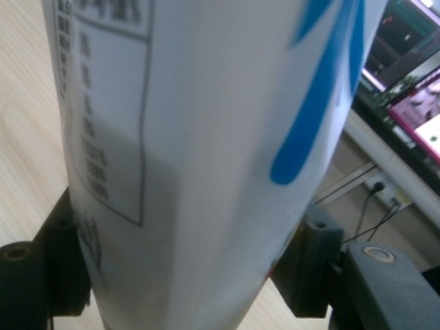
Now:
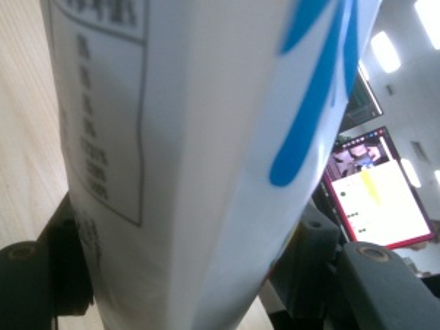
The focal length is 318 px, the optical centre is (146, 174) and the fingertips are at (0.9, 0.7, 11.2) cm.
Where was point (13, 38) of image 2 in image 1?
[33, 81]
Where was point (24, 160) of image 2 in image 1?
[62, 180]
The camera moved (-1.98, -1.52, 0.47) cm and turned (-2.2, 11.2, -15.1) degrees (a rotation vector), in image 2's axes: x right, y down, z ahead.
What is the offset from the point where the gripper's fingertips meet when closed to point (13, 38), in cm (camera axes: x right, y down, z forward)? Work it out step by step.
Match in image 1: (33, 81)
Lens distortion: small
Corrected for the turn = (33, 81) rotated by (2.2, -11.2, 15.1) degrees = (-11, 21)
Parallax in x = -11 - 13 = -24 px
Pixels from centre = -11 - 146 = -157 px
Depth = (focal length * move right - pixels from centre * move ahead) / parallax = (318 * (-1.98) - (-157) * 0.47) / (-24) = (-629.64 - (-73.79)) / (-24) = -555.85 / (-24) = 23.2 cm
Right of the camera = (x - centre x) * depth / focal length = (13 - 146) * 23.2 / 318 = -9.7 cm
Down from the camera = (y - centre y) * depth / focal length = (38 - 174) * 23.2 / 318 = -9.9 cm
Offset = (right, down, depth) - fingertips = (-9.7, -9.9, 23.2) - (0.9, 0.7, 11.2) = (-10.6, -10.6, 12.0) cm
Is that point where the fingertips would close? no
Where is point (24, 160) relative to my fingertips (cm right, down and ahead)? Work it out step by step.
Match in image 1: (62, 180)
Lens distortion: small
Corrected for the turn = (62, 180) rotated by (2.2, -11.2, 15.1) degrees = (-5, 136)
Parallax in x = -5 - 24 = -29 px
Pixels from centre = -5 - 146 = -151 px
Depth = (focal length * move right - pixels from centre * move ahead) / parallax = (318 * (-1.98) - (-151) * 0.47) / (-29) = (-629.64 - (-70.97)) / (-29) = -558.67 / (-29) = 19.3 cm
Right of the camera = (x - centre x) * depth / focal length = (24 - 146) * 19.3 / 318 = -7.4 cm
Down from the camera = (y - centre y) * depth / focal length = (160 - 174) * 19.3 / 318 = -0.8 cm
Offset = (right, down, depth) - fingertips = (-7.4, -0.8, 19.3) - (0.9, 0.7, 11.2) = (-8.3, -1.5, 8.1) cm
Is that point where the fingertips would close? no
